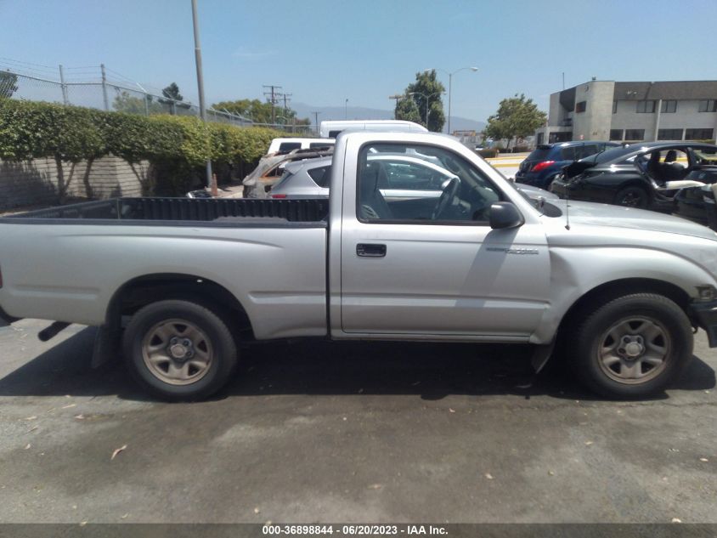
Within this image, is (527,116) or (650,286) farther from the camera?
(527,116)

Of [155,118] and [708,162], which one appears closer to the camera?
[708,162]

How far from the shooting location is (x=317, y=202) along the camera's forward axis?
215 inches

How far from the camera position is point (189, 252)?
3862 millimetres

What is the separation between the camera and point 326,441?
3572 millimetres

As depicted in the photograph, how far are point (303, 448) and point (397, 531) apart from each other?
935 millimetres

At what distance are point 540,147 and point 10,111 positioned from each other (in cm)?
1453

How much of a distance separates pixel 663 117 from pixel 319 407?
6615 centimetres

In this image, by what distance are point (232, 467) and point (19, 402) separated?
81.5 inches

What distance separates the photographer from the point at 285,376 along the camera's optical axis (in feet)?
15.1

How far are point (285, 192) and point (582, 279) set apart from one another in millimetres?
6174

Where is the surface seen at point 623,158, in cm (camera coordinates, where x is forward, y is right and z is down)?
(1130, 542, -226)

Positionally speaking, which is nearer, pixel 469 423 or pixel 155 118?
pixel 469 423

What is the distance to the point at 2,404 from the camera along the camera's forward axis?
420 centimetres

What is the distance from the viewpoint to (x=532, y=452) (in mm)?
3421

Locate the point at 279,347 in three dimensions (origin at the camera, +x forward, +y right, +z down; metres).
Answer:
(5.30, -0.75, 0.75)

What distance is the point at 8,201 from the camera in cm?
1315

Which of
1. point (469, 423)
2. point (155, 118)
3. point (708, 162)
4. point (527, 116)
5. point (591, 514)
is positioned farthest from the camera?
point (527, 116)

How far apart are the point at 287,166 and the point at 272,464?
8.47 m

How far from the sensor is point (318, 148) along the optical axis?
1636cm

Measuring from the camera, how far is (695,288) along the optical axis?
3.85 meters

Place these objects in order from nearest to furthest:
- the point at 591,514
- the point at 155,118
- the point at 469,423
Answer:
1. the point at 591,514
2. the point at 469,423
3. the point at 155,118

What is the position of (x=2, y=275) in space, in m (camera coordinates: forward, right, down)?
(4.00, -2.58, 0.05)
